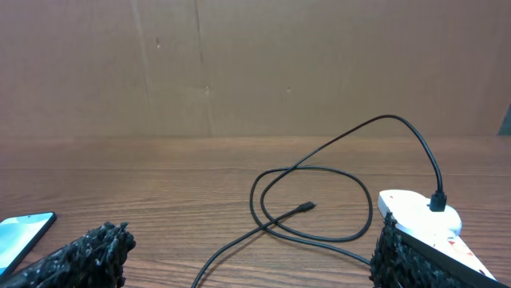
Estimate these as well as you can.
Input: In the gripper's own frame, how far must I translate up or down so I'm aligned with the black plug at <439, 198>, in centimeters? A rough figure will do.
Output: Down: 10 cm.
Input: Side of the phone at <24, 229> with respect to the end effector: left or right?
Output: Left.
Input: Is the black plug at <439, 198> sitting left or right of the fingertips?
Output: Right.
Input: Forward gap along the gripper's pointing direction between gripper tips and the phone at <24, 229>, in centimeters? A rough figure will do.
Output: 21 cm.
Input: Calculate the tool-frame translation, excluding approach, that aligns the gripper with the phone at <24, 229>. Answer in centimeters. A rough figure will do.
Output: Left: 33 cm and down: 19 cm.
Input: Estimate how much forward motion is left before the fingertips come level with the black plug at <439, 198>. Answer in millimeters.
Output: 159 mm.
